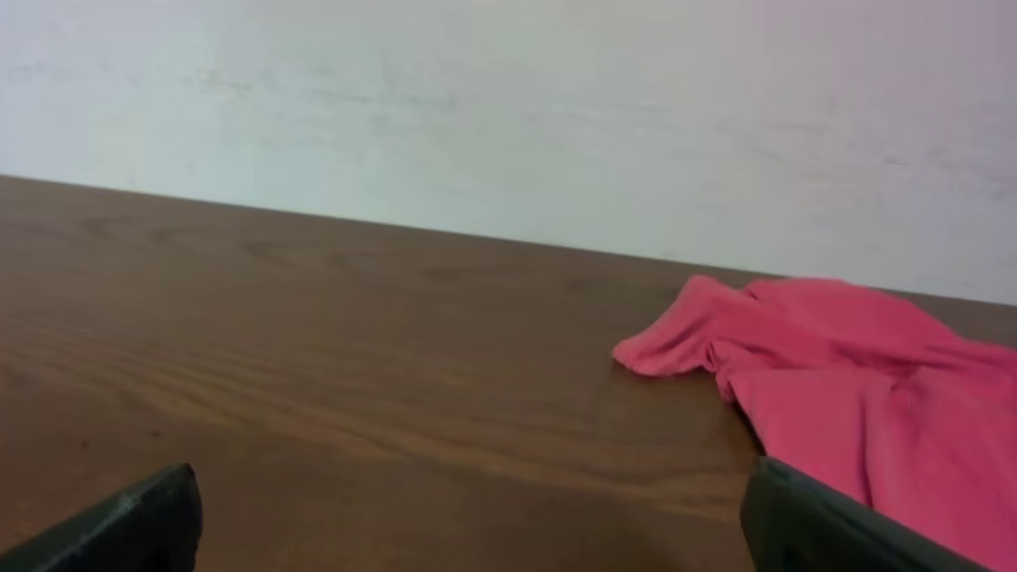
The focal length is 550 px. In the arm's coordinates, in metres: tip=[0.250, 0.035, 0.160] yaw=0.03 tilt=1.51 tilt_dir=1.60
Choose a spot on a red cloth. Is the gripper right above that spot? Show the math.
Red cloth: pixel (874, 397)
Where the gripper would land: below the image
Gap right in the image: about 0.252 m
Gap up in the image: about 0.203 m
Image right, in the arm's axes = (cos(yaw), sin(yaw)) = (cos(0.03), sin(0.03)) = (1.000, 0.030)
Image up, in the arm's axes = (-sin(yaw), cos(yaw)) = (-0.030, 1.000)
Move = gap right * image right + gap up * image up = 0.252 * (1.000, 0.030) + 0.203 * (-0.030, 1.000) = (0.246, 0.211) m
Goal = tip + move = (0.250, 0.035) + (0.246, 0.211) = (0.496, 0.246) m
Distance to move = sqrt(0.246^2 + 0.211^2) = 0.324 m
Lined up (within 0.02 m)? 0.324 >= 0.02, so no
